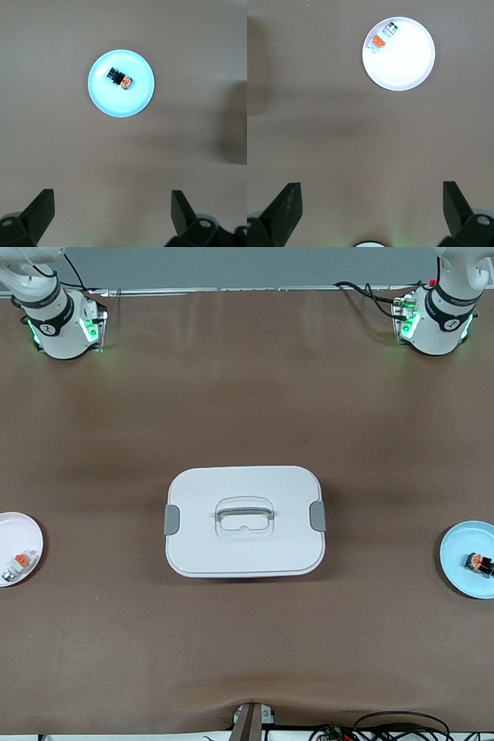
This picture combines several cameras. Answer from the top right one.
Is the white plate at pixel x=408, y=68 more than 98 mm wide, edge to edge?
Yes
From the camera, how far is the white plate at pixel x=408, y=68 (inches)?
I'd estimate 24.5 in.
